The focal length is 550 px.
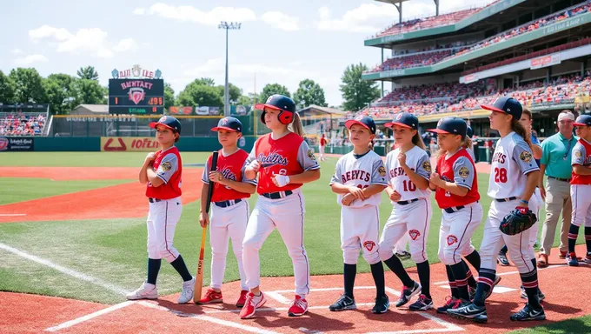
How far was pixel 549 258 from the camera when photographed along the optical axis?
769 centimetres

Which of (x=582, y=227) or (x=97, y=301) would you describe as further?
(x=582, y=227)

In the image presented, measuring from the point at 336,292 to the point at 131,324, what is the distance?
223 cm

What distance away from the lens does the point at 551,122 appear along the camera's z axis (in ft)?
118

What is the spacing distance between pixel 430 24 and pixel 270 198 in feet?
194

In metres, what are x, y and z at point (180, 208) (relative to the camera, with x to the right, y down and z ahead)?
(-1.22, 0.44, 5.83)

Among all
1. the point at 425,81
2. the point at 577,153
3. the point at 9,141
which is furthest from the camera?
the point at 425,81

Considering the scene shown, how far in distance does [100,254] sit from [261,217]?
3.66 meters

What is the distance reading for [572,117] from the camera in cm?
693

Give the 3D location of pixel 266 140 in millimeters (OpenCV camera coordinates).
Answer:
(-278, -253, 5270)

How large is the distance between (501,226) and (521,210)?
0.21m

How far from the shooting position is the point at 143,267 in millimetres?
6957

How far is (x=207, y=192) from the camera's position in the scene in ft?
18.3

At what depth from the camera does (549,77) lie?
39.9m

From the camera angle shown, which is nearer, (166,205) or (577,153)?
(166,205)

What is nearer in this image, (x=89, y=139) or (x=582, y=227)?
(x=582, y=227)

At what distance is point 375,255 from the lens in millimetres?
5219

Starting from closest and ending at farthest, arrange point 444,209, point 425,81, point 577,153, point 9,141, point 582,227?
1. point 444,209
2. point 577,153
3. point 582,227
4. point 9,141
5. point 425,81

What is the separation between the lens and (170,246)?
562 centimetres

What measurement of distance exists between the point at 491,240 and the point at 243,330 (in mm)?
2312

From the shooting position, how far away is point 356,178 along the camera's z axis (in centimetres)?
527

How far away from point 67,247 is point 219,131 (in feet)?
13.4

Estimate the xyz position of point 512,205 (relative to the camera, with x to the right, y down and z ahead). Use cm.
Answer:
(191, 34, 486)
